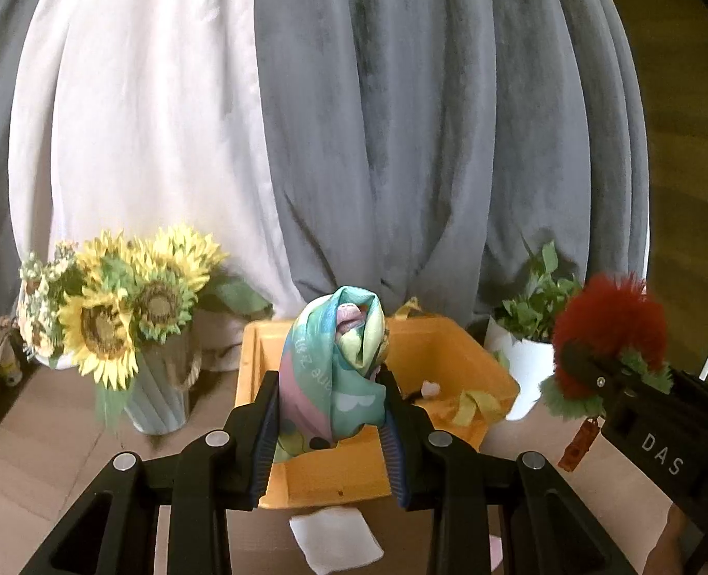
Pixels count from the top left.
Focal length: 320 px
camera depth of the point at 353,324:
10.0 centimetres
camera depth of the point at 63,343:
19.9 centimetres
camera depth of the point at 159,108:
33.1 centimetres
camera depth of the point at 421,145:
43.8 centimetres
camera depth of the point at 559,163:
39.7 centimetres
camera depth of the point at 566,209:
41.9 centimetres
